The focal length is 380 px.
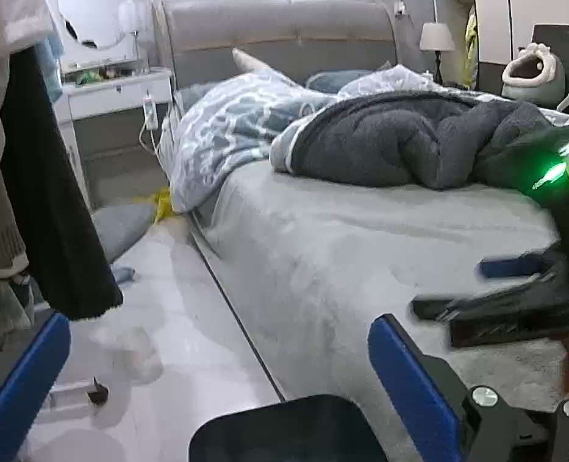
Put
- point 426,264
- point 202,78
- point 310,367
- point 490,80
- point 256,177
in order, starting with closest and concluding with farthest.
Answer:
point 426,264, point 310,367, point 256,177, point 202,78, point 490,80

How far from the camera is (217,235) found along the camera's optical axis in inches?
40.24

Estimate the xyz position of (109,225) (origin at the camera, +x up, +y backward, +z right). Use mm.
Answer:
(17, -1446, -727)

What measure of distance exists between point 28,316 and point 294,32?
6.147 feet

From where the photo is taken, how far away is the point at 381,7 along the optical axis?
2.143 meters

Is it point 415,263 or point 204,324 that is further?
point 204,324

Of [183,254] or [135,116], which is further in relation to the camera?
[135,116]

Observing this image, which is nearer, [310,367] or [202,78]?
[310,367]

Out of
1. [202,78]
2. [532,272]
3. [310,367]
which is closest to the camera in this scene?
[532,272]

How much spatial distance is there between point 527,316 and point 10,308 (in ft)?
2.944

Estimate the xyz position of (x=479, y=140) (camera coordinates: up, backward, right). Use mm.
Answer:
(164, -641, 384)

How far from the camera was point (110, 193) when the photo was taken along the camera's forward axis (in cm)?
185.6

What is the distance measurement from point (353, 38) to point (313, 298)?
6.594 ft

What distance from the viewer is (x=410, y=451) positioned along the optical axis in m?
0.337

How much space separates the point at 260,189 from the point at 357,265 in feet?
1.176

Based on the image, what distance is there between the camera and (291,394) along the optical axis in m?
0.642

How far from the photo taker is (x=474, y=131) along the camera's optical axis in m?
0.639

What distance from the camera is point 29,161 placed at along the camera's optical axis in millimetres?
479

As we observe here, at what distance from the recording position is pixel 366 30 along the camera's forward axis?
2083mm

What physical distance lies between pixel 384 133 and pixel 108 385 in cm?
83.7

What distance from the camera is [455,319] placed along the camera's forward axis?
18.5 centimetres

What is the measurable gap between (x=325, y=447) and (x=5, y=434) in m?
0.547

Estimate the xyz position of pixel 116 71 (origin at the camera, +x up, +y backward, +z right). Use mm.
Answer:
(794, -1594, -806)
